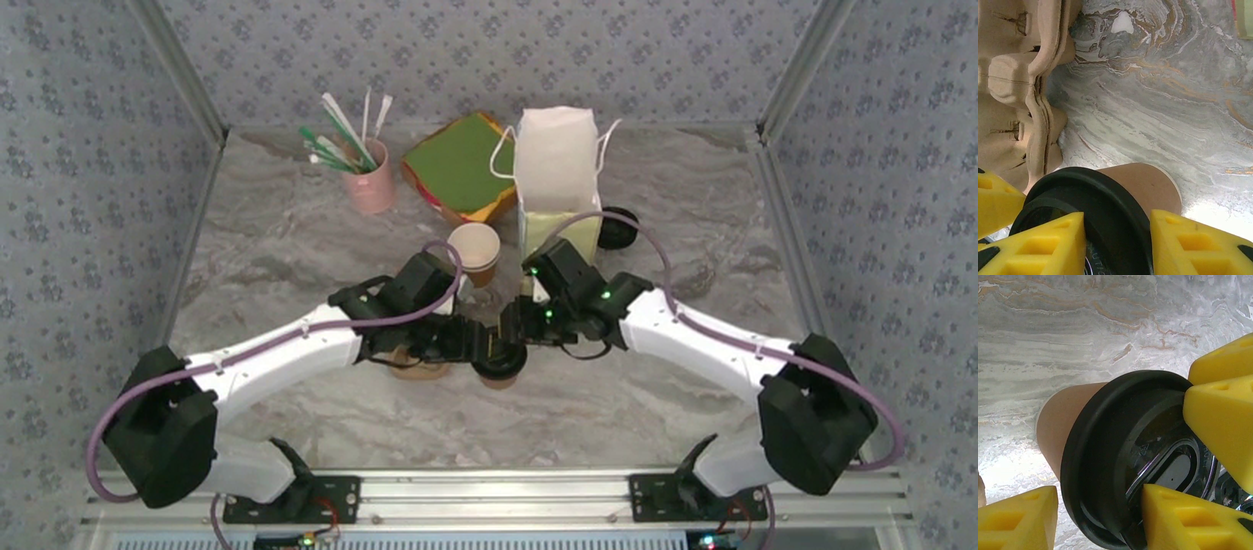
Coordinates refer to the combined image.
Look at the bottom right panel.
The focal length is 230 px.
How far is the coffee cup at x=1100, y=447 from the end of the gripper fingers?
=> 2.3 cm.
